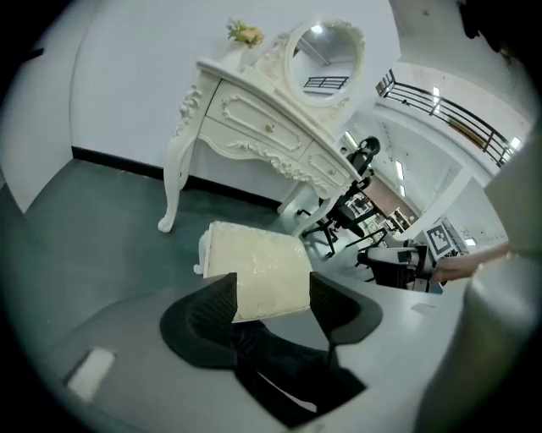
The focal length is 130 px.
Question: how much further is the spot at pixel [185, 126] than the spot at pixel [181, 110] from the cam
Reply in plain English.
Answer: The spot at pixel [185, 126] sits 4.0 centimetres further back.

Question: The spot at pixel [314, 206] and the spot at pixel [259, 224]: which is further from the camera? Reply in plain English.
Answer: Looks like the spot at pixel [314, 206].

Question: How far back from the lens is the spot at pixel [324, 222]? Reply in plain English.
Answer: 151.9 centimetres, roughly.

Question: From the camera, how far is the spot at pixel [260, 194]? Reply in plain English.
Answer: 117.8 centimetres.

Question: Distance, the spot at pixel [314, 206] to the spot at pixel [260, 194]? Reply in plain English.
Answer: Best guess: 122.5 centimetres.

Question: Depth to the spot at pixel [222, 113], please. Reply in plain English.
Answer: I'd estimate 30.8 centimetres.

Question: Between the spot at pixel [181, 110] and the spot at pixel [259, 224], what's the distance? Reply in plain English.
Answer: Around 92.8 centimetres.

